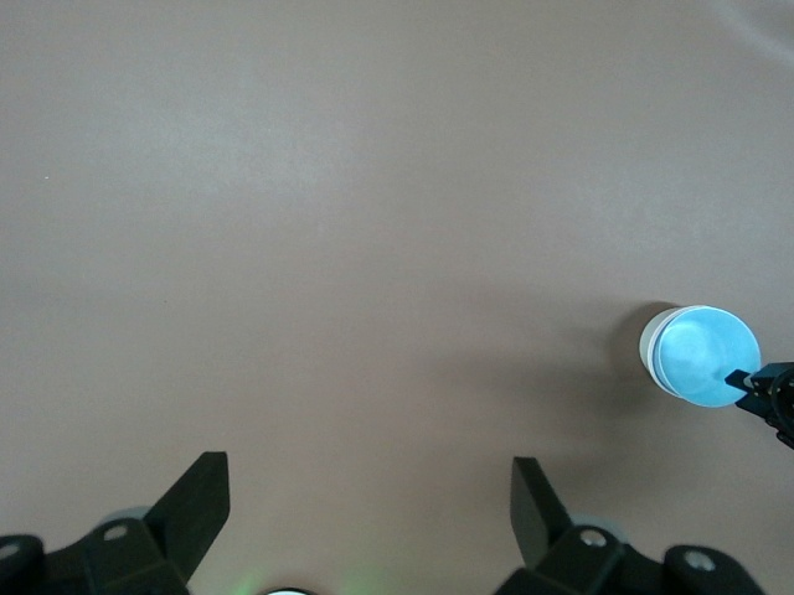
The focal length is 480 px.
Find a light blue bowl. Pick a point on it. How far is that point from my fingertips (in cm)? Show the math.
Where the fingertips would meet: pixel (370, 484), depth ≈ 16.4 cm
Light blue bowl: pixel (704, 343), depth ≈ 61.0 cm
Forward = object depth - fingertip depth = 61.0 - 16.4 = 44.6 cm
Right of the fingertips ≈ 39.8 cm
Down from the fingertips ≈ -1.0 cm
Total distance = sqrt(forward^2 + right^2 + down^2) = sqrt(44.6^2 + 39.8^2 + (-1.0)^2) = 59.8 cm
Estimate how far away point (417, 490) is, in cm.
67.1
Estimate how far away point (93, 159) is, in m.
0.595
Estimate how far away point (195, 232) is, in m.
0.611
